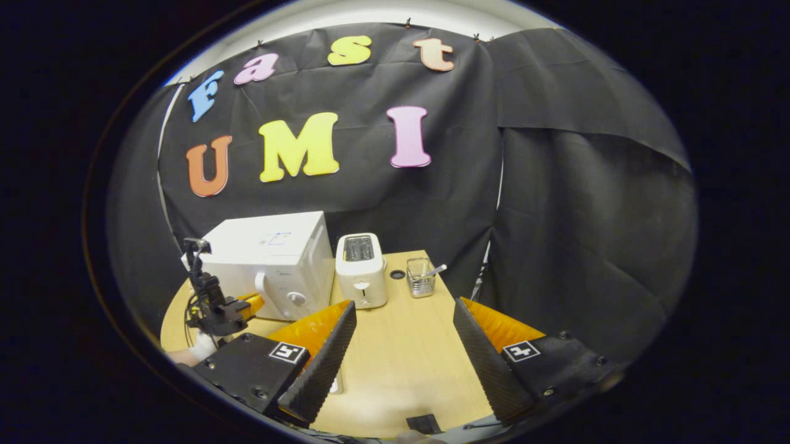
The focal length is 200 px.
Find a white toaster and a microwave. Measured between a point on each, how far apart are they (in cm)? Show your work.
White toaster: pixel (360, 263), depth: about 50.9 cm
Microwave: pixel (270, 259), depth: about 35.4 cm
Offset in the image plane: about 17.8 cm
Depth offset = 50.9 - 35.4 = 15.5 cm
Distance = sqrt(offset in the image plane^2 + depth offset^2) = sqrt(17.8^2 + 15.5^2) = 23.6 cm
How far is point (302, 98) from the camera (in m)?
0.600
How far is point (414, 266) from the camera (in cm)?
63.3
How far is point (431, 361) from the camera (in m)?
0.350
